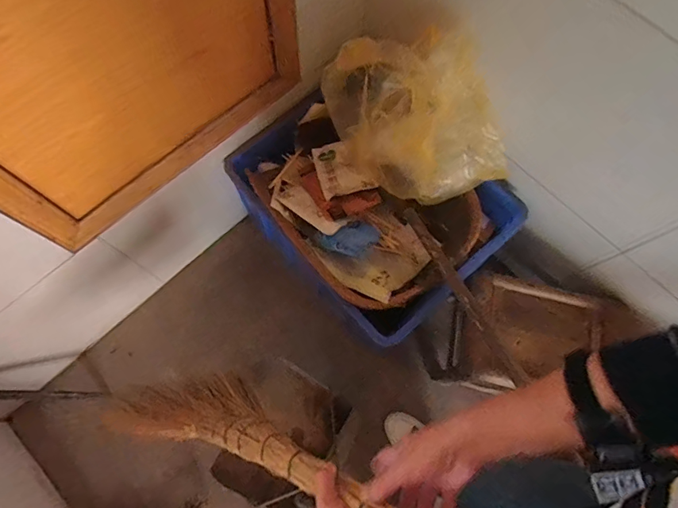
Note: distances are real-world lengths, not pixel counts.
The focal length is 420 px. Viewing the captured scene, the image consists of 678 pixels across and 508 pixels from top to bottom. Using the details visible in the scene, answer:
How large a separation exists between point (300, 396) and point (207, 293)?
473 millimetres

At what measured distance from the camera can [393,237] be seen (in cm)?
103.3

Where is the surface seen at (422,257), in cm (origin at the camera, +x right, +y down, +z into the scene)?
(20.7, 0.9, 103.9)

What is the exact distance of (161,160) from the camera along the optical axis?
93.0cm

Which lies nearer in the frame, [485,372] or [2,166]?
[2,166]

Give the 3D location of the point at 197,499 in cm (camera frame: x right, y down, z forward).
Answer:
(-37.9, 66.1, 113.0)

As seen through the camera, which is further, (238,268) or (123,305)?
(238,268)

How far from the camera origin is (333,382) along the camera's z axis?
137.8cm

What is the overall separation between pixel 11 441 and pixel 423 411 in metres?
1.109

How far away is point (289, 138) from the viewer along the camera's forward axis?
1108mm

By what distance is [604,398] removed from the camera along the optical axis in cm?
33.8

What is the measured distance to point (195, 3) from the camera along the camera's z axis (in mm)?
749

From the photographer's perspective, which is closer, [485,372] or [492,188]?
[485,372]

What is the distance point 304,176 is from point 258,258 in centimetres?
43.9

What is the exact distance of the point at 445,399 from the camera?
122.7cm

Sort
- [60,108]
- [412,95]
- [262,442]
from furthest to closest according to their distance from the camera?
[412,95], [60,108], [262,442]

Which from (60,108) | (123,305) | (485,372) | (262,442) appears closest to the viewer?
(262,442)

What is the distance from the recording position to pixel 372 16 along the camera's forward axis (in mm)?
1031

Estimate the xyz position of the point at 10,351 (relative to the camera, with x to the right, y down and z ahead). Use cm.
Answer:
(-78.5, 23.4, 100.4)

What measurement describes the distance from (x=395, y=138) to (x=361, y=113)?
0.087 meters

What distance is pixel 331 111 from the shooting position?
90.7cm

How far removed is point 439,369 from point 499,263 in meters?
0.396

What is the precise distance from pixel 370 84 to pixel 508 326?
0.643 m
